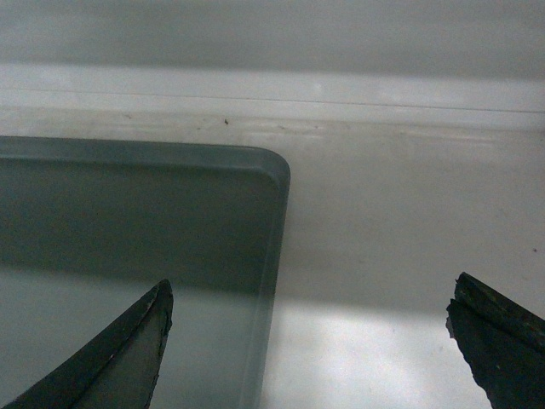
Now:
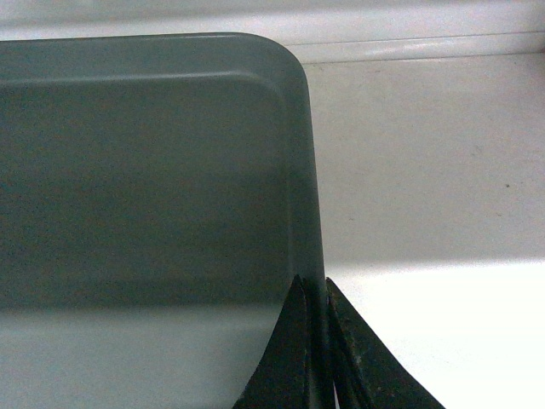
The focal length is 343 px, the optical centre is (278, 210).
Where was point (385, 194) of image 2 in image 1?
[403, 244]
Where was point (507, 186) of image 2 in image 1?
[535, 250]
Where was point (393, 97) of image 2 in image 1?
[416, 156]
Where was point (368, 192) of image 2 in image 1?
[385, 240]
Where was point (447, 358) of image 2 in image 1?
out of view
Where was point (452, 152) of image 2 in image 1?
[475, 212]
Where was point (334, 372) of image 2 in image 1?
on the gripper
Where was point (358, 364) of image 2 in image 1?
on the gripper
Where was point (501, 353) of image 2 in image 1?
out of view
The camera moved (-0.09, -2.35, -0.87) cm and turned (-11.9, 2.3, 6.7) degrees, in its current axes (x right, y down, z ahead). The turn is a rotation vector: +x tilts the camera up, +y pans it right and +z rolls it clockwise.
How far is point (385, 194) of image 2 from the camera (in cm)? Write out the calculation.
In image 1: (403, 244)
Lens distortion: small
Without the rotation = (403, 244) rotated by (11.9, -2.3, -6.7) degrees = (387, 159)
Shift in y = 159 - 194 = -35 px
Pixels from centre = 159 - 210 = -51 px
Depth = (focal length * move down - pixels from centre * move ahead) / shift = (343 * (-2.35) - (-51) * (-0.87)) / (-35) = (-806.05 - 44.37) / (-35) = -850.42 / (-35) = 24.3 cm
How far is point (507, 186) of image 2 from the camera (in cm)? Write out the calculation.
In image 1: (535, 250)
Lens distortion: small
Without the rotation = (535, 250) rotated by (11.9, -2.3, -6.7) degrees = (514, 150)
Shift in y = 150 - 186 = -36 px
Pixels from centre = 150 - 210 = -60 px
Depth = (focal length * move down - pixels from centre * move ahead) / shift = (343 * (-2.35) - (-60) * (-0.87)) / (-36) = (-806.05 - 52.2) / (-36) = -858.25 / (-36) = 23.8 cm
